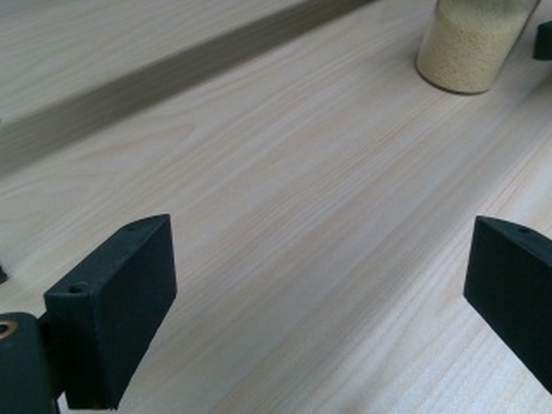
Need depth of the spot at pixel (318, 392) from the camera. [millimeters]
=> Estimated at 153 millimeters.
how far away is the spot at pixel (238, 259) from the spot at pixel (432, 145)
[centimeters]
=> I'd say 15.3 centimeters.
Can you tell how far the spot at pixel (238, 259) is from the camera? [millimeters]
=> It's roughly 192 millimeters from the lens.
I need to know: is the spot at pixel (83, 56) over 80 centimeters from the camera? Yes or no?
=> no
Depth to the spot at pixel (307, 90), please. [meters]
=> Roughly 0.286 meters from the viewpoint.
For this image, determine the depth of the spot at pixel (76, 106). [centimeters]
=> Its depth is about 26.8 centimeters.
